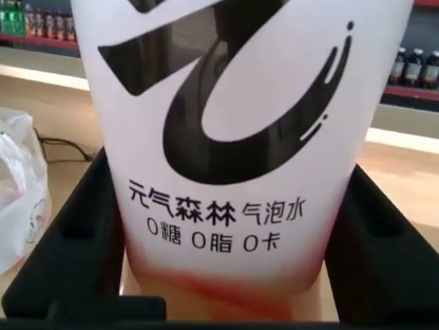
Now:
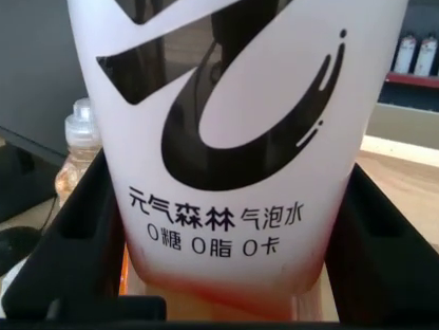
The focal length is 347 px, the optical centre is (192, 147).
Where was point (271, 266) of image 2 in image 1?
moved
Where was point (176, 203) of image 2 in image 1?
moved
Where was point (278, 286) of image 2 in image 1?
on the gripper
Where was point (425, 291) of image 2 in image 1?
on the gripper
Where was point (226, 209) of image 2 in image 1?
moved
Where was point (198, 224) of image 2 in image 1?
moved
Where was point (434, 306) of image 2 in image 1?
on the gripper
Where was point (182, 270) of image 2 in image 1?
moved
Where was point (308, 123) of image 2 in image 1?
on the gripper
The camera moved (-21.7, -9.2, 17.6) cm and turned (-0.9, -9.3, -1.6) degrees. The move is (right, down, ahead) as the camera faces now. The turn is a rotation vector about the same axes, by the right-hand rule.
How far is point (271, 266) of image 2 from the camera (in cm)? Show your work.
Same point in image 1: it moved, so can't triangulate
Depth by eye: about 8.0 cm
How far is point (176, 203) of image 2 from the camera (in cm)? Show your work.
Same point in image 1: it moved, so can't triangulate
Depth by eye: about 7.2 cm
